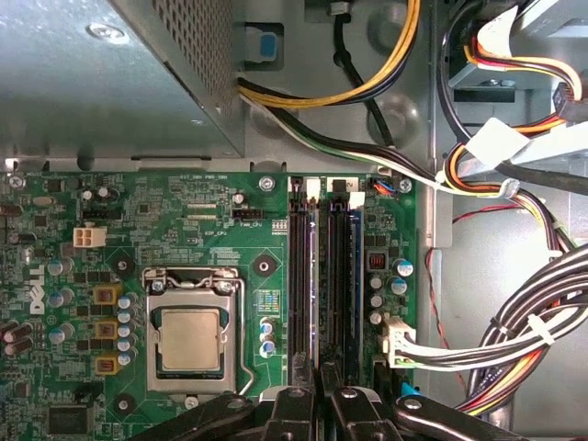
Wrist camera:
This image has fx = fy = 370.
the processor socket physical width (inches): 1.2
